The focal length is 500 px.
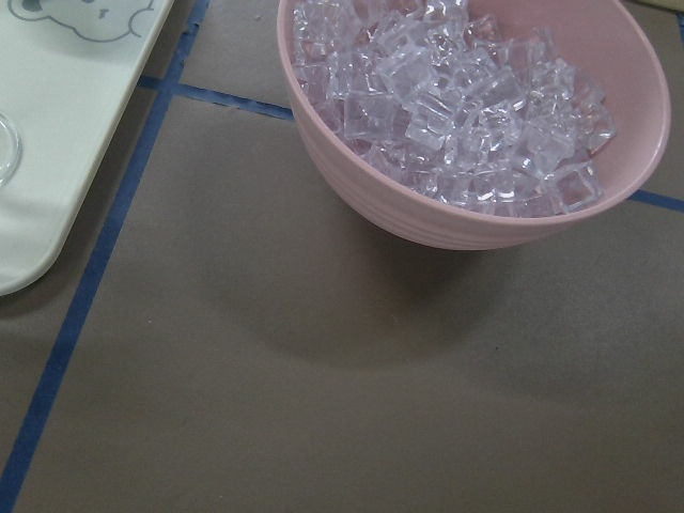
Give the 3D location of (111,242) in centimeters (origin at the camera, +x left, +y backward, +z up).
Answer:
(12.8, -27.6, 1.0)

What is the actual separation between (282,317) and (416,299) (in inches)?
3.10

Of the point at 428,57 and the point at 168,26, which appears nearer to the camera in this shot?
the point at 428,57

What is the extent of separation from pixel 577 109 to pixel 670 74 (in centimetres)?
19.6

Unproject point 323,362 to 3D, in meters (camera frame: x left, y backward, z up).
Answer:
(0.010, -0.268, -0.056)

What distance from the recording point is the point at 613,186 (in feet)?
0.824

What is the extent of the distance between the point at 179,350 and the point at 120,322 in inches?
1.34

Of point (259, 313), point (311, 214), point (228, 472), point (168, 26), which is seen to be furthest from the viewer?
point (168, 26)

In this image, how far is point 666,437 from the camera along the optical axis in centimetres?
28.2

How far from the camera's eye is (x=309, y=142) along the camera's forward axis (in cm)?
23.9

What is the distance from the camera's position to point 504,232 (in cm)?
21.7

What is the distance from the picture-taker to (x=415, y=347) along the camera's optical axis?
27.9 cm

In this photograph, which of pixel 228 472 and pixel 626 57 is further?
pixel 626 57

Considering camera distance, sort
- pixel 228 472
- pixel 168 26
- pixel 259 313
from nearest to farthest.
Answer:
pixel 228 472 → pixel 259 313 → pixel 168 26

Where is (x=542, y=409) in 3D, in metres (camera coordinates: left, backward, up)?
(-0.111, -0.277, -0.084)

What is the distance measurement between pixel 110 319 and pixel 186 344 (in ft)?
0.136

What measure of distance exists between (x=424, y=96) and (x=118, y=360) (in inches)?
8.39

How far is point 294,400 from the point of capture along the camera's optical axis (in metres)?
0.258

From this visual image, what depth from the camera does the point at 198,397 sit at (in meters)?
0.251

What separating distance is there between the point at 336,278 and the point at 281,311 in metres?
0.037

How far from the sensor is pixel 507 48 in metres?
0.304

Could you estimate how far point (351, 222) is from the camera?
305 mm

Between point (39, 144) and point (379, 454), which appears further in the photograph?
point (39, 144)
